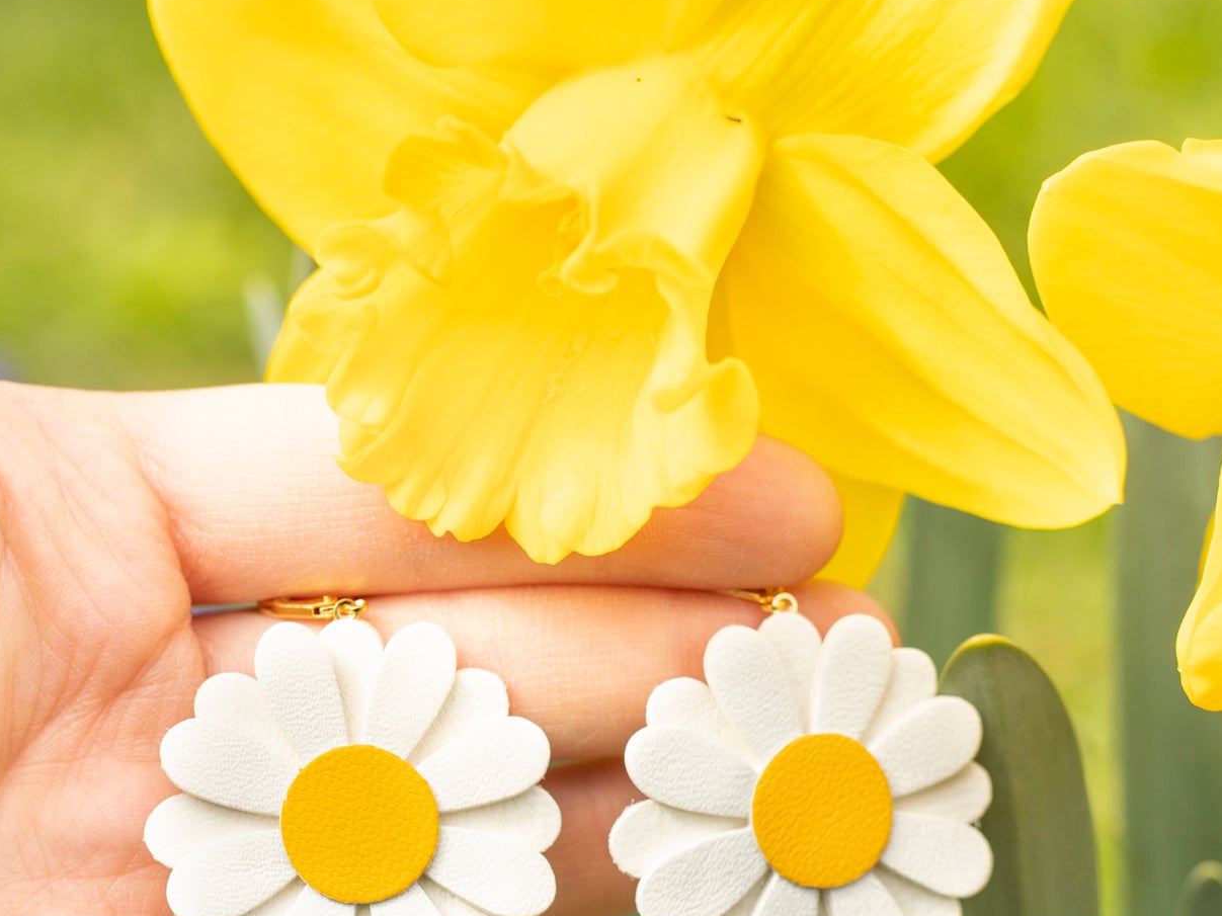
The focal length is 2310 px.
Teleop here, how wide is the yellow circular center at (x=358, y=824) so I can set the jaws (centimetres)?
1.6
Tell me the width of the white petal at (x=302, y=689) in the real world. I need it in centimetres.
0.7
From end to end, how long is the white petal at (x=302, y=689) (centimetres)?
1.4
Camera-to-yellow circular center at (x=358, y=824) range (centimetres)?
23.5
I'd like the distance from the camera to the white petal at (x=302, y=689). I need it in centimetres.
23.6
